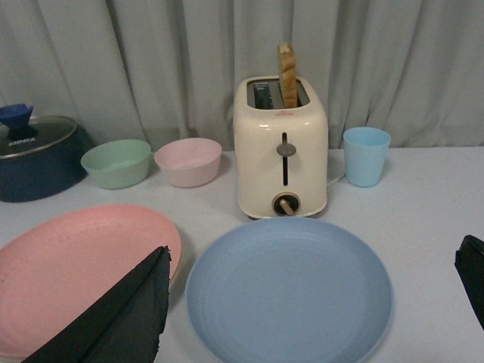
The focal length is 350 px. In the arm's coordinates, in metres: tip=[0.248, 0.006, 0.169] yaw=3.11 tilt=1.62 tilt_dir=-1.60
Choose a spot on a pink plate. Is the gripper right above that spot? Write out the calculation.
Pink plate: pixel (58, 267)
Spot straight below the gripper: below the picture
Gap right in the picture ≈ -0.283 m
Gap up in the picture ≈ 0.254 m
Picture right, in the arm's axes = (cos(yaw), sin(yaw)) = (cos(3.11), sin(3.11)) = (-1.000, 0.032)
Picture up, in the arm's axes = (-sin(yaw), cos(yaw)) = (-0.032, -1.000)
Move = gap right · picture right + gap up · picture up = -0.283 · (-1.000, 0.032) + 0.254 · (-0.032, -1.000) = (0.275, -0.263) m
New position = tip + move = (0.248, 0.006) + (0.275, -0.263) = (0.523, -0.257) m
Distance to move = √(0.275² + (-0.263)²) = 0.381 m
Lined up (within 0.02 m)? 0.381 ≥ 0.02, so no
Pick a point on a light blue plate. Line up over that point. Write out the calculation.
Light blue plate: pixel (288, 294)
Spot straight below the gripper: below the picture
Gap right in the picture ≈ 0.005 m
Gap up in the picture ≈ 0.209 m
Picture right, in the arm's axes = (cos(yaw), sin(yaw)) = (cos(3.11), sin(3.11)) = (-1.000, 0.032)
Picture up, in the arm's axes = (-sin(yaw), cos(yaw)) = (-0.032, -1.000)
Move = gap right · picture right + gap up · picture up = 0.005 · (-1.000, 0.032) + 0.209 · (-0.032, -1.000) = (-0.012, -0.209) m
New position = tip + move = (0.248, 0.006) + (-0.012, -0.209) = (0.236, -0.203) m
Distance to move = √((-0.012)² + (-0.209)²) = 0.209 m
Already lined up (within 0.02 m)? 0.209 ≥ 0.02, so no
